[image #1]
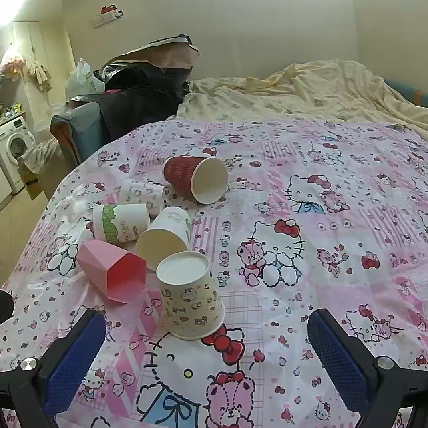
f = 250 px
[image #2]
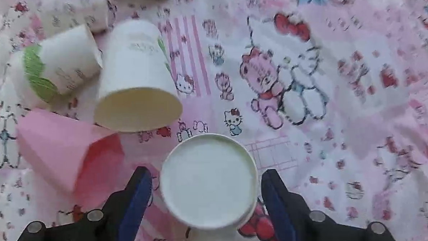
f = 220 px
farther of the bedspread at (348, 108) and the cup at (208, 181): the bedspread
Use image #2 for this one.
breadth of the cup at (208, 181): 5.4 cm
